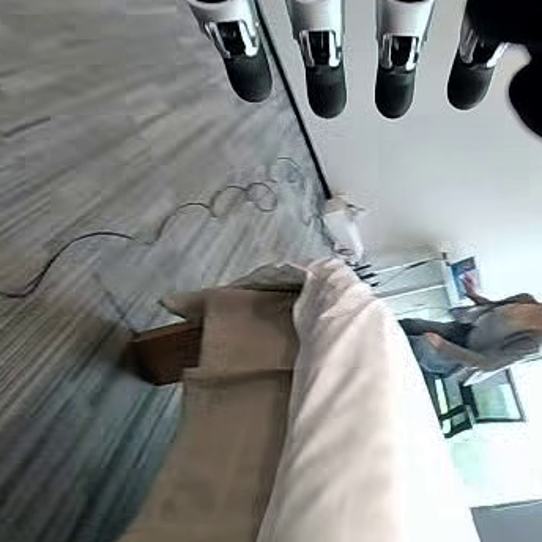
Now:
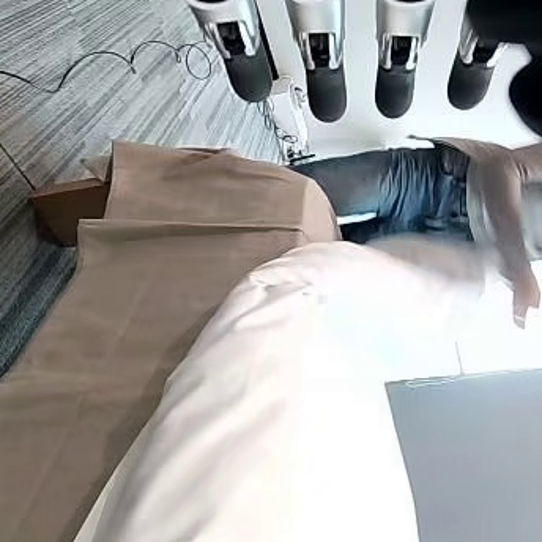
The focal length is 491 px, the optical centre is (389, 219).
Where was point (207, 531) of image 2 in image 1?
out of view
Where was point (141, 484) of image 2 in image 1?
out of view
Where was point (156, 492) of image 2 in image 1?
out of view
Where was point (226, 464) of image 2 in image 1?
out of view
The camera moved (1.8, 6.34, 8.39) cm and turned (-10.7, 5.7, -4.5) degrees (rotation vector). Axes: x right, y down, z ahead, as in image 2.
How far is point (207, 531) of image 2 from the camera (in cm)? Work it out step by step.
In image 1: out of view, so can't triangulate
Depth ~ 35.1 cm
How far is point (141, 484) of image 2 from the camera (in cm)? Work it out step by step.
In image 1: out of view, so can't triangulate
Depth ~ 37.4 cm
